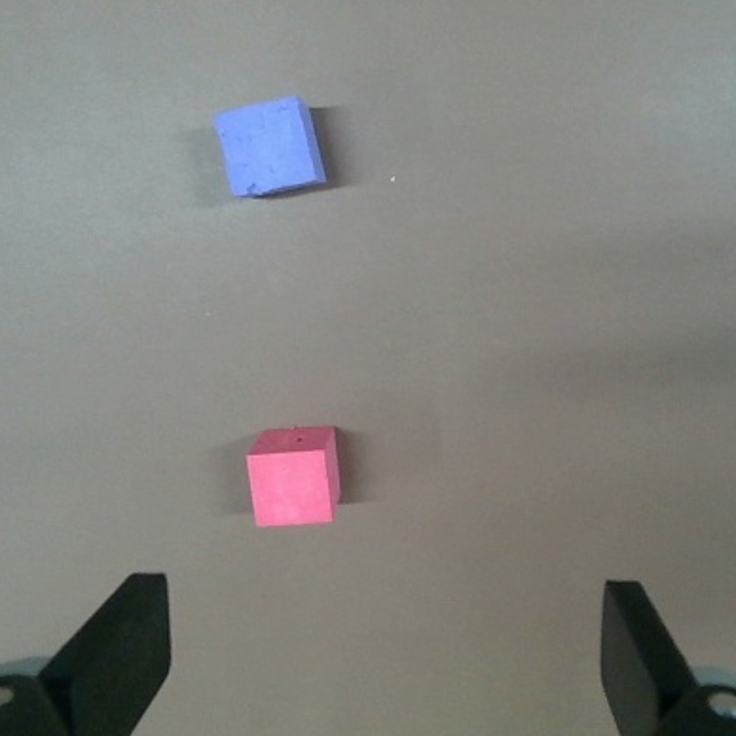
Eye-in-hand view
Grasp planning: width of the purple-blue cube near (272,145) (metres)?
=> around 0.067 m
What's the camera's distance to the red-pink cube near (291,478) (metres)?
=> around 0.562 m
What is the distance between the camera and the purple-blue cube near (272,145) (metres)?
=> around 0.514 m
